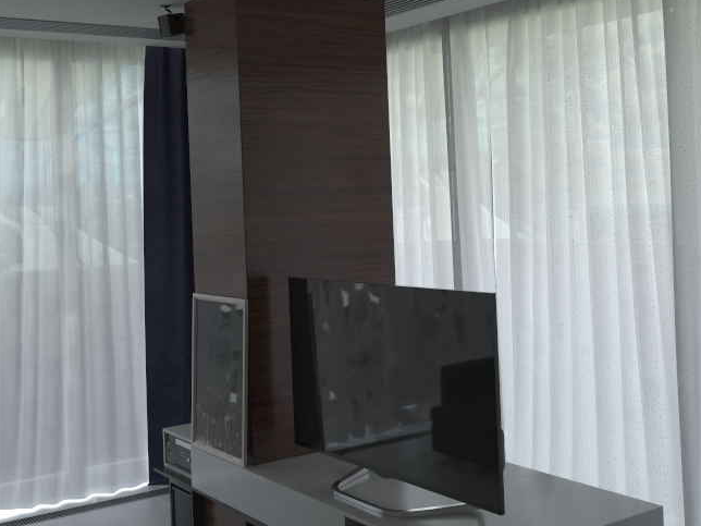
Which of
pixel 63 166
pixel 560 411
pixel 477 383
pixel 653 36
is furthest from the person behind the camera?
pixel 63 166

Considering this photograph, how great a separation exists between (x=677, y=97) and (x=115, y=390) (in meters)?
3.41

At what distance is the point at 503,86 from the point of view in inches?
191

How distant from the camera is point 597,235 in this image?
4.40 m

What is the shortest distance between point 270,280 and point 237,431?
0.65 m

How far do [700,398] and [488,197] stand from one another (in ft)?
4.86

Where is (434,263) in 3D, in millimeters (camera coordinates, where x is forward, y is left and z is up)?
(5320, -464, 3)

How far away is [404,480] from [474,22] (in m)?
2.55

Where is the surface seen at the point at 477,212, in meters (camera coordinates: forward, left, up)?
(5.05, -0.66, 0.26)

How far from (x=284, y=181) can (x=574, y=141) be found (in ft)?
4.59

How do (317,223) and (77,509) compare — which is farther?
(77,509)

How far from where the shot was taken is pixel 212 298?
429cm

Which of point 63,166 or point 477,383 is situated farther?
point 63,166

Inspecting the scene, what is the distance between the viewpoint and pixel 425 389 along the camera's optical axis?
3.38 metres

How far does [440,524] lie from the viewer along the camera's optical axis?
3305mm

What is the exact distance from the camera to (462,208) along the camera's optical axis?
5110 millimetres

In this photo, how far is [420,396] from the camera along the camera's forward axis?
3.40 meters

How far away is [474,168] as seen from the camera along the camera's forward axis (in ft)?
16.6

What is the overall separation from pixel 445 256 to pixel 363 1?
1.58m

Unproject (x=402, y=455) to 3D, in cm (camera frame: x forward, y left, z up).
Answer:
(351, -18, -69)

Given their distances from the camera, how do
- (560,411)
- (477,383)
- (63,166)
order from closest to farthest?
(477,383) < (560,411) < (63,166)

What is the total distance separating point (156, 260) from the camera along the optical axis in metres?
5.61
